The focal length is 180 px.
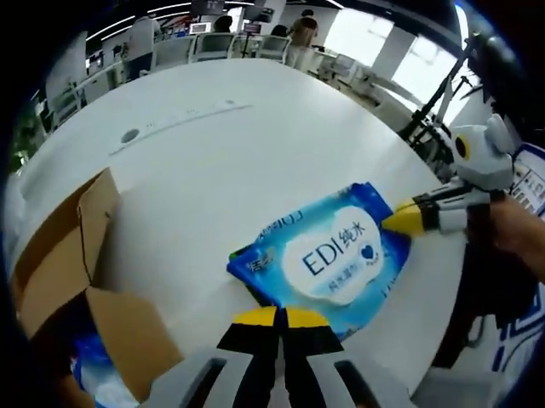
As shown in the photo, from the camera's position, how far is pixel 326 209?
0.542ft

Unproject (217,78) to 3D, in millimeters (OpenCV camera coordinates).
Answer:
(-192, -430, 381)

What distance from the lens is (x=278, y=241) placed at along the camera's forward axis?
0.14 m

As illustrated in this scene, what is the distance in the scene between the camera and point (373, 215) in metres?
0.18

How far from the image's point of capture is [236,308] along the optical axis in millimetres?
142

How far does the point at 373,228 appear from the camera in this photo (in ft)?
0.56

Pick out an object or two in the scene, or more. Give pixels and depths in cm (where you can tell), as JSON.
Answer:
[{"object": "white table", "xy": [220, 152], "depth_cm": 22.7}, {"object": "small round grommet", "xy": [129, 135]}, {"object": "brown cardboard shoe box", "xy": [72, 255]}]

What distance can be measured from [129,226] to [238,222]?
130mm

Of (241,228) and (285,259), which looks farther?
(241,228)

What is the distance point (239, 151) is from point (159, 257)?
173mm

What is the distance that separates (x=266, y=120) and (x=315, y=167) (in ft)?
0.45

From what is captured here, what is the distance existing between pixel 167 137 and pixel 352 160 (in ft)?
1.05

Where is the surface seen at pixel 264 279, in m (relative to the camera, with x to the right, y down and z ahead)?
(-0.013, 0.042, 0.127)

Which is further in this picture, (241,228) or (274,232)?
(241,228)

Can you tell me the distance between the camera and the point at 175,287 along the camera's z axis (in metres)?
0.14

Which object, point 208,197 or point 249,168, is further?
point 249,168

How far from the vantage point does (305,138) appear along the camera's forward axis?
0.29 metres

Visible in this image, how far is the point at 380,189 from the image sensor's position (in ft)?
0.89
